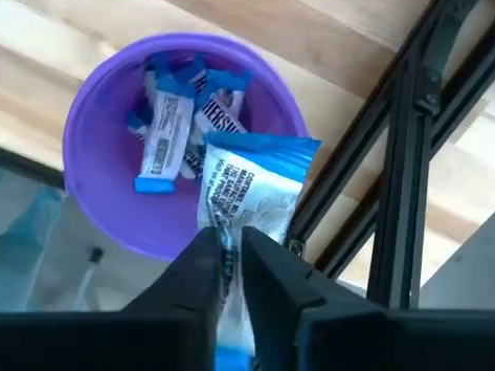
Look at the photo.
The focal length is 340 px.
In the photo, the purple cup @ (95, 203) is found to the left of the gripper.
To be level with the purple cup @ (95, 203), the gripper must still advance 0.116 m.
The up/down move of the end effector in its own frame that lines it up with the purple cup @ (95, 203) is 0.039 m down.
